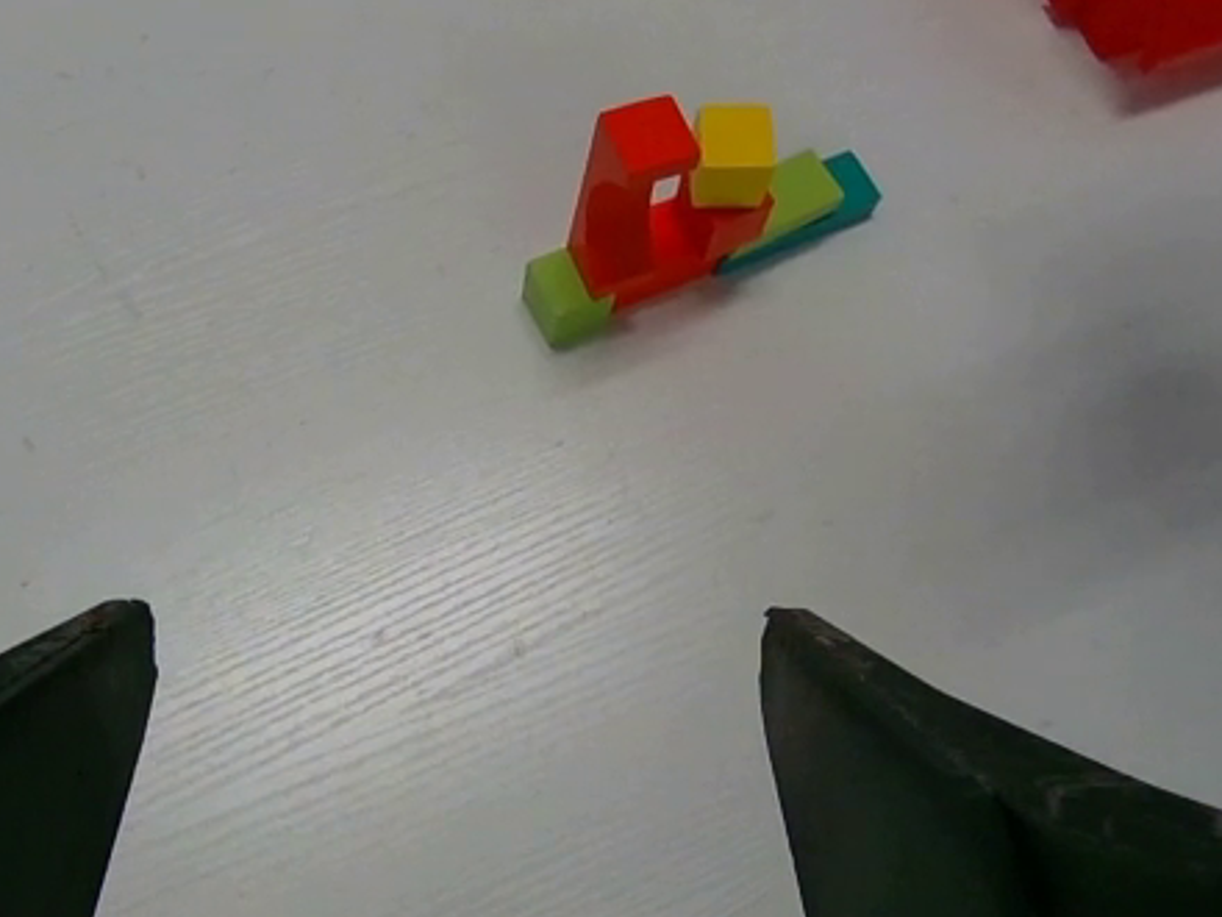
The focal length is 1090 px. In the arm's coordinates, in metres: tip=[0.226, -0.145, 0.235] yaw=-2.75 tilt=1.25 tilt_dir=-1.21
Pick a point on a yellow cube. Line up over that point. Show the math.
Yellow cube: pixel (737, 134)
Spot straight below the gripper: (413, 803)
Offset right in the picture ≈ 0.099 m
Offset up in the picture ≈ 0.211 m
Picture right, in the arm's axes = (cos(yaw), sin(yaw)) = (cos(-2.75), sin(-2.75)) = (-0.924, -0.382)
Picture up, in the arm's axes = (-sin(yaw), cos(yaw)) = (0.382, -0.924)
Move = offset right * picture right + offset up * picture up = 0.099 * (-0.924, -0.382) + 0.211 * (0.382, -0.924) = (-0.011, -0.233) m
Goal = tip + move = (0.226, -0.145) + (-0.011, -0.233) = (0.215, -0.378) m
Distance to move = sqrt((-0.011)^2 + (-0.233)^2) = 0.233 m
Lined up before moving (within 0.02 m)? 0.233 >= 0.02, so no
